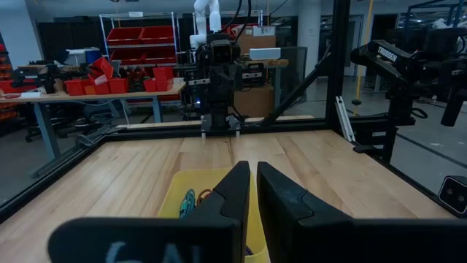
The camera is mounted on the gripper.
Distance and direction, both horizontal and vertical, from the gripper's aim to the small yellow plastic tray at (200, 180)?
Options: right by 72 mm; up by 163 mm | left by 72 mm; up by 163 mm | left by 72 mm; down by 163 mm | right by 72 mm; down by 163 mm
left by 72 mm; down by 163 mm
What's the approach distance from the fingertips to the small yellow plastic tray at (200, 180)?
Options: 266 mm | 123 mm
266 mm
